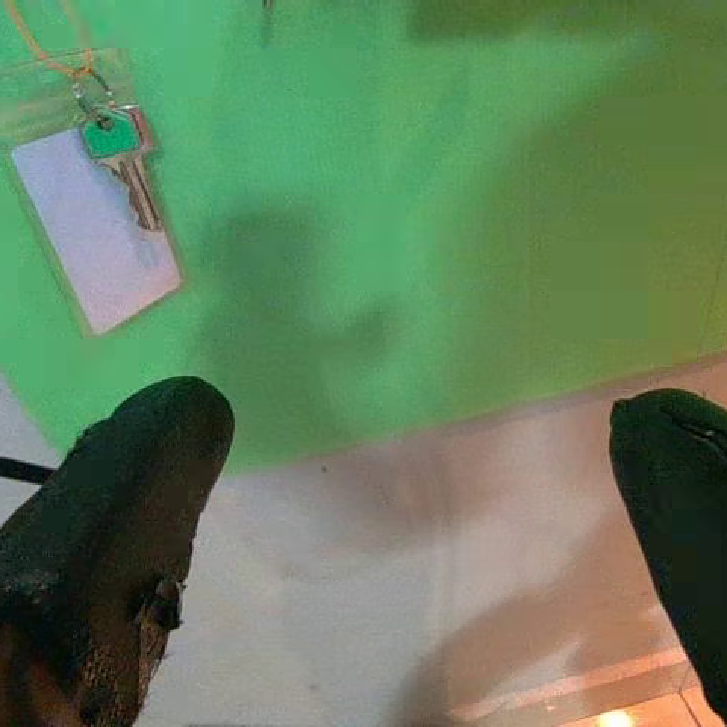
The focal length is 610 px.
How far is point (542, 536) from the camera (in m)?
0.52
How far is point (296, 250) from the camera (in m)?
0.30
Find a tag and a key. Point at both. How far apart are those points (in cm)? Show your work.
Tag: pixel (120, 265), depth: about 25.2 cm
Key: pixel (117, 144), depth: about 23.1 cm
Offset in the image plane: about 4.3 cm
Depth offset = 25.2 - 23.1 = 2.1 cm
Straight-line distance = sqrt(offset in the image plane^2 + depth offset^2) = sqrt(4.3^2 + 2.1^2) = 4.8 cm
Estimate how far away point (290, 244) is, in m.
0.30
